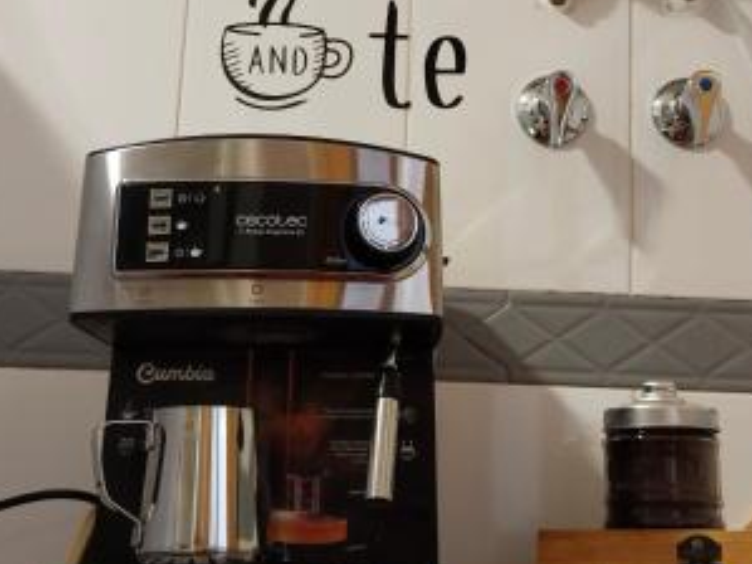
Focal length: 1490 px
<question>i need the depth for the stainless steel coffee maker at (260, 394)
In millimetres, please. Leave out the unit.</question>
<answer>986</answer>
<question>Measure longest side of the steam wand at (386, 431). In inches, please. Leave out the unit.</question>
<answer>4.0</answer>
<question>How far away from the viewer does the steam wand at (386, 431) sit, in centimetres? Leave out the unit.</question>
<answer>91.0</answer>
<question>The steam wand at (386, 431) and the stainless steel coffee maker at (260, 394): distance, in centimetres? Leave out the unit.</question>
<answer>11.6</answer>
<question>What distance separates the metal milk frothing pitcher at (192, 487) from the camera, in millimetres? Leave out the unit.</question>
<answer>900</answer>
